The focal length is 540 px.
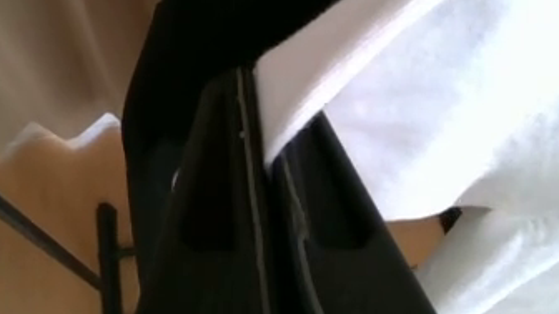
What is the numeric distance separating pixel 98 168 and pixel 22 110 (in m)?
0.24

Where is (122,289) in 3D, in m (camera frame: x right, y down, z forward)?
(-0.331, 0.278, 1.118)

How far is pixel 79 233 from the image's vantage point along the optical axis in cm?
118.0

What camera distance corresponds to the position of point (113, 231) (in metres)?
1.17

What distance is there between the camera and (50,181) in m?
1.23

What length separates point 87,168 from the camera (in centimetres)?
124.8

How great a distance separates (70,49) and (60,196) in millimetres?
421

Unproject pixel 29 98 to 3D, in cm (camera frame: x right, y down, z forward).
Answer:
(-51.4, -11.8, 104.4)

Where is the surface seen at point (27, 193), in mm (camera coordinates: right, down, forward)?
(-597, 88, 1219)

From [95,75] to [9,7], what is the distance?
0.935ft

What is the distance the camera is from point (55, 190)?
1.22 m

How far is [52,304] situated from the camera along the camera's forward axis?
3.645ft

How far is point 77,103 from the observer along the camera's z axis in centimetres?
112.4

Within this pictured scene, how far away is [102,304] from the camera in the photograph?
110.3cm

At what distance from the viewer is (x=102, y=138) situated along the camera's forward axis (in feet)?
4.22
